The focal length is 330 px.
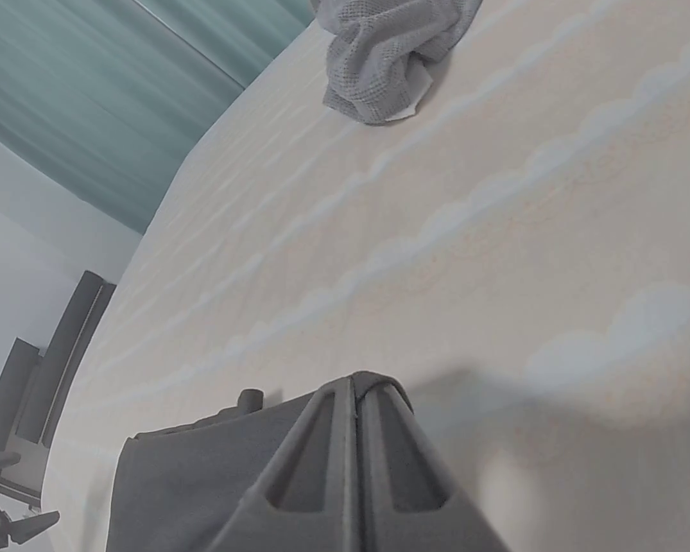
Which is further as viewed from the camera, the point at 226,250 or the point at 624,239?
the point at 226,250

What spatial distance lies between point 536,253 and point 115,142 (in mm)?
2279

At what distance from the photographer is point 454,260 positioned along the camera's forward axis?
137 mm

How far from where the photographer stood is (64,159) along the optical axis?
5.758 ft

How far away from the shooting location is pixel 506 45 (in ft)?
0.544

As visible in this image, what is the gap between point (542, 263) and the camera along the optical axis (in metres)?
0.108

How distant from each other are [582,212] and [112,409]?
554mm

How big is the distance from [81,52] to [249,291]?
1939 mm

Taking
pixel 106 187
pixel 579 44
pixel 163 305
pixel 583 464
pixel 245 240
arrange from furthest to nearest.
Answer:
pixel 106 187 > pixel 163 305 > pixel 245 240 > pixel 579 44 > pixel 583 464

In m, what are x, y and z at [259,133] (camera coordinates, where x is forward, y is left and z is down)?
(0.511, 0.144, -0.233)

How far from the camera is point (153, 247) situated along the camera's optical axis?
722mm

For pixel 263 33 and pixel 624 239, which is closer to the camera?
pixel 624 239

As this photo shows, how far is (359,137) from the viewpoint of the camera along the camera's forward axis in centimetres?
24.4

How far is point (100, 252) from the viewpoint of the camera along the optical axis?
2104 mm

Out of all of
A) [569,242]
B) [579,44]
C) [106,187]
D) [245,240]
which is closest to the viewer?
[569,242]

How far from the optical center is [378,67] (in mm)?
178

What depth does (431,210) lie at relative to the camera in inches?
6.24

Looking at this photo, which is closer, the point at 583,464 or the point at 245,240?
the point at 583,464

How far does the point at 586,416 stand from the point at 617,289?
3.9 cm

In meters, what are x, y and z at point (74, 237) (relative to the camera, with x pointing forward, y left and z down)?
(1.970, 1.929, -0.193)

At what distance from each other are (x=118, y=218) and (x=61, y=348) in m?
1.039

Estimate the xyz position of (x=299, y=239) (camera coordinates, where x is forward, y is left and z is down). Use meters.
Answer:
(0.238, 0.033, -0.026)

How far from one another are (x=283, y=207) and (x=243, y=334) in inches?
4.57
